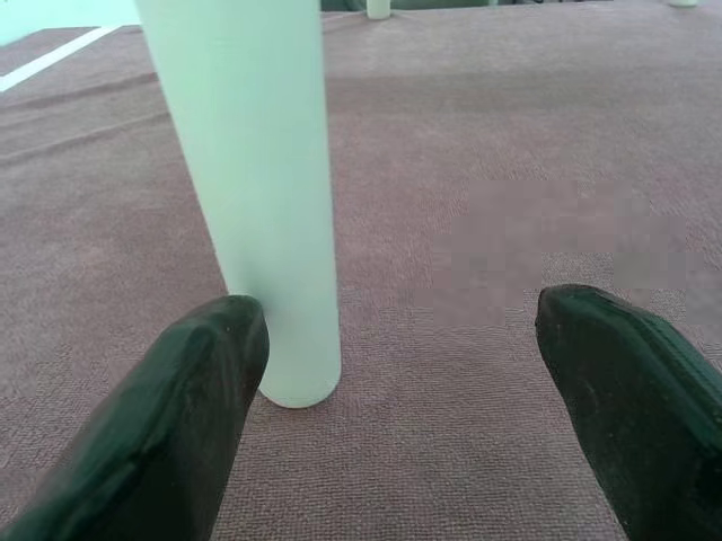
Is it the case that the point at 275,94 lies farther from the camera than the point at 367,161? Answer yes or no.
No
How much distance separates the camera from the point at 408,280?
About 20.1 cm
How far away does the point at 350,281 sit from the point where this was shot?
About 20.2 cm
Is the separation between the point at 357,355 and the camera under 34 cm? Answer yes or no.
Yes
